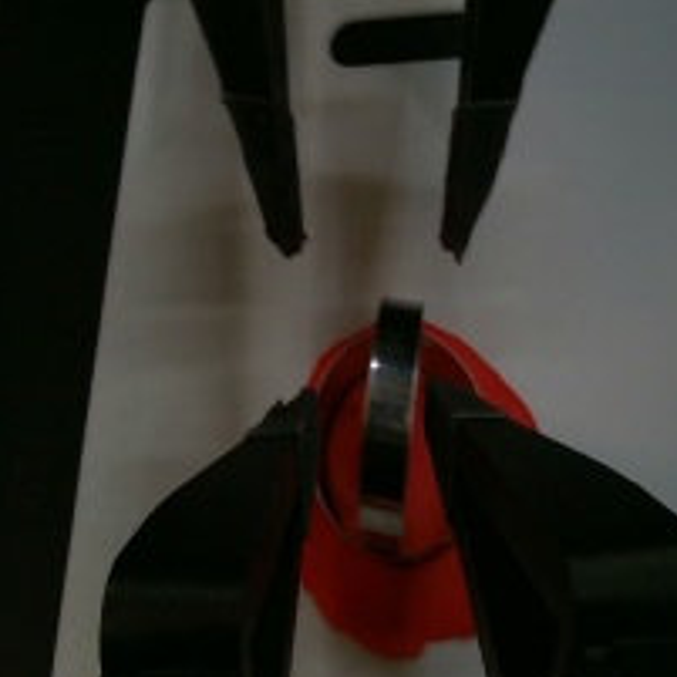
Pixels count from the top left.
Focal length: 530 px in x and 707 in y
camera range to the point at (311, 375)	202 millimeters
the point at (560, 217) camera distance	217 millimeters
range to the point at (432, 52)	253 millimeters
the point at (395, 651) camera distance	169 millimeters
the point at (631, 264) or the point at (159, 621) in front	the point at (159, 621)
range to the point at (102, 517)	198 millimeters
